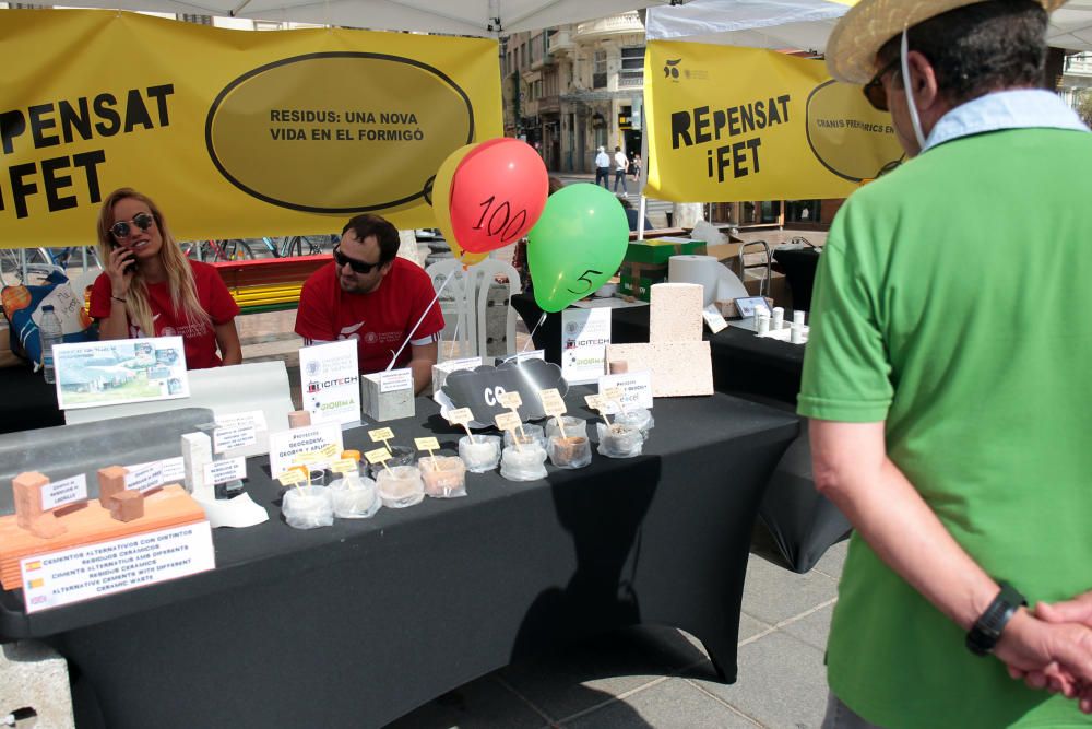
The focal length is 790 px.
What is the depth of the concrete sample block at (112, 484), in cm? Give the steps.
Edge pixels: (110, 466), (110, 508)
Actual span ~ 7.1 cm
Apparent span = 508 - 466 = 42 px
Depth = focal length * actual span / apparent span = 790 * 7.1 / 42 = 133.5 cm
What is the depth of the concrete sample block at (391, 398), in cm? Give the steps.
Edge pixels: (361, 394), (415, 394)
Actual span ~ 14.8 cm
Apparent span = 415 - 361 = 54 px
Depth = focal length * actual span / apparent span = 790 * 14.8 / 54 = 216.5 cm
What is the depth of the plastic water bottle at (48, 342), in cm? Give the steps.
Edge pixels: (49, 304), (54, 384)
Actual span ~ 27.6 cm
Apparent span = sqrt((54 - 49)**2 + (384 - 304)**2) = 80 px
Depth = focal length * actual span / apparent span = 790 * 27.6 / 80 = 272.6 cm
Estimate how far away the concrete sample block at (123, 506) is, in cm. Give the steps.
Edge pixels: (107, 506), (144, 506)
Actual span ~ 5.9 cm
Apparent span = 144 - 107 = 37 px
Depth = focal length * actual span / apparent span = 790 * 5.9 / 37 = 126.0 cm
